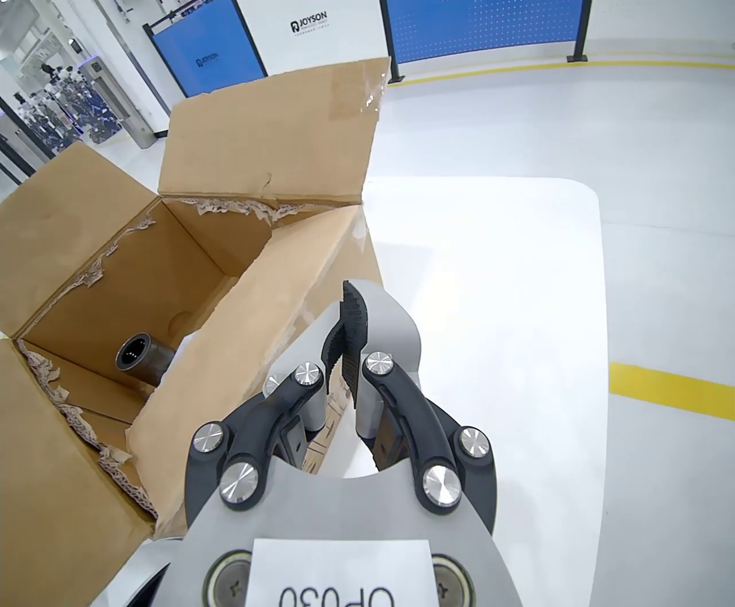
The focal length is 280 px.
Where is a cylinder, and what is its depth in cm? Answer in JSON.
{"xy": [138, 357], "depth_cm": 32.0}
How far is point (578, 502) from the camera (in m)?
0.19
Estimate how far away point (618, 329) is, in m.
0.79
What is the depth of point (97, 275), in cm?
32.5
